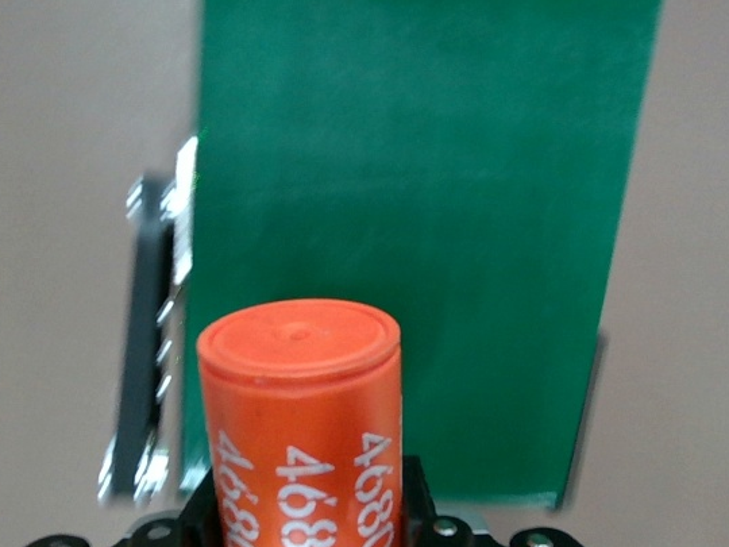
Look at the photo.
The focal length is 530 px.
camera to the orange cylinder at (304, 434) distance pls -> Around 0.105 metres
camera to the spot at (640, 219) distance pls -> Around 0.264 metres
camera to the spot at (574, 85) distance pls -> Around 0.176 metres
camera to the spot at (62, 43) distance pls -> Around 0.220 metres
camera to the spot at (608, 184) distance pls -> Around 0.184 metres
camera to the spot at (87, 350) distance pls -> Around 0.246 metres
